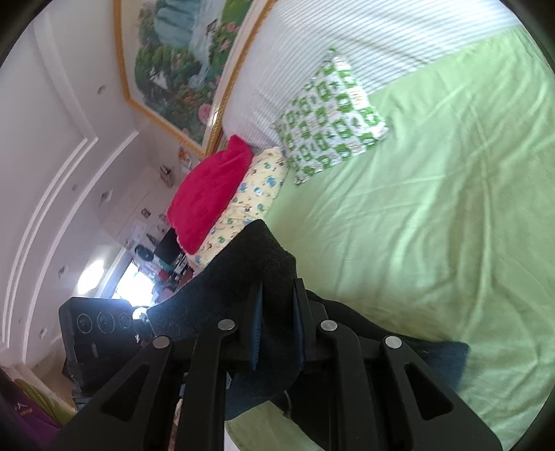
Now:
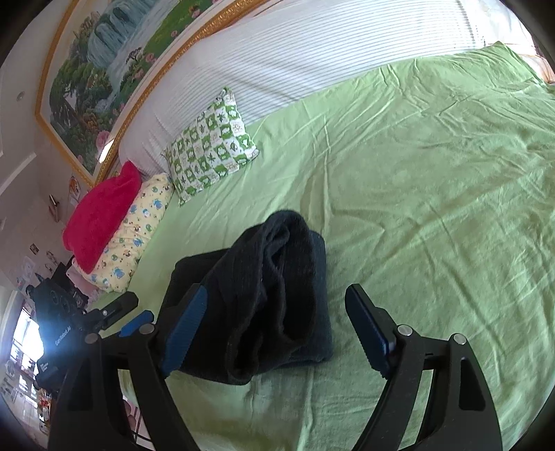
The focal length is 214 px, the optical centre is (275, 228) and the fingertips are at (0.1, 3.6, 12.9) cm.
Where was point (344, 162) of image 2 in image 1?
[512, 185]
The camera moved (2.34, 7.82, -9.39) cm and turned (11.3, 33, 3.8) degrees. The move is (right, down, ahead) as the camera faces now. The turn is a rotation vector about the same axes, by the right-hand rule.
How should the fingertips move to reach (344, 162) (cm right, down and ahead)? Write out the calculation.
In image 1: (512, 185)
Lens distortion: too large to triangulate
Depth by eye ≈ 29.8 cm
Right of the camera ≈ 10.4 cm
Down from the camera ≈ -10.0 cm
From the fingertips = (right, down, depth) − fingertips = (10.4, -10.0, 29.8) − (0.1, 3.6, 12.9) = (10.3, -13.6, 16.9) cm
Between the fingers? no
